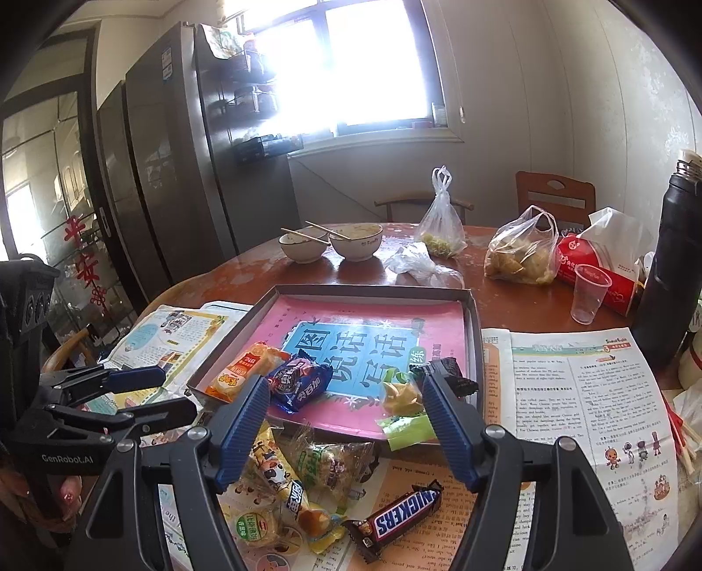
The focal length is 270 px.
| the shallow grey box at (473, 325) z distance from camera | 29.9 cm |
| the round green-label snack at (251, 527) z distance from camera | 14.3 cm |
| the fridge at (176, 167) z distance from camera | 78.6 cm |
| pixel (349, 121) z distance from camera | 120.0 cm |
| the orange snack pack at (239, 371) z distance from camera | 27.8 cm |
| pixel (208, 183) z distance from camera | 82.4 cm |
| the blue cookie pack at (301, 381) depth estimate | 25.0 cm |
